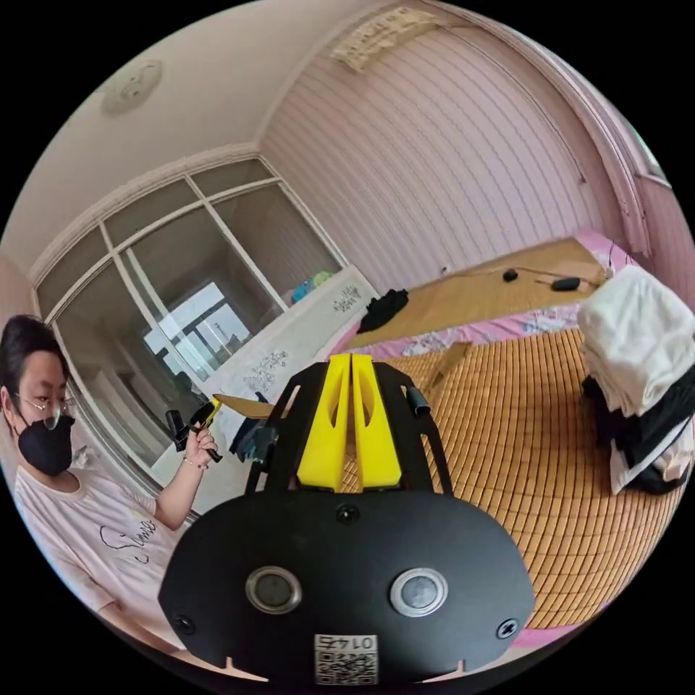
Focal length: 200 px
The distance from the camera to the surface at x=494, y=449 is 40 centimeters.
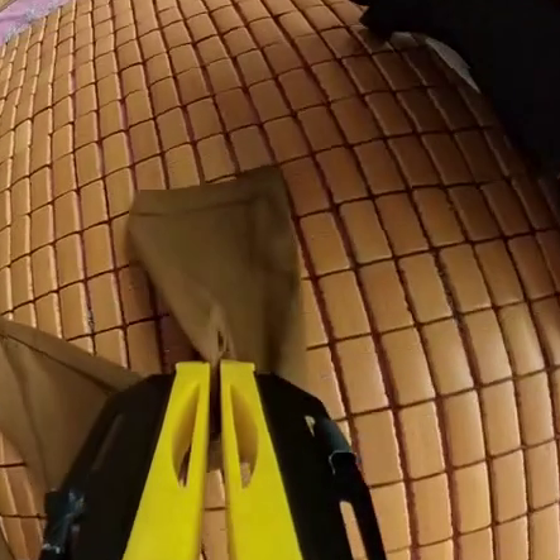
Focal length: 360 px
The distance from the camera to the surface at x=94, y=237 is 24 centimeters.
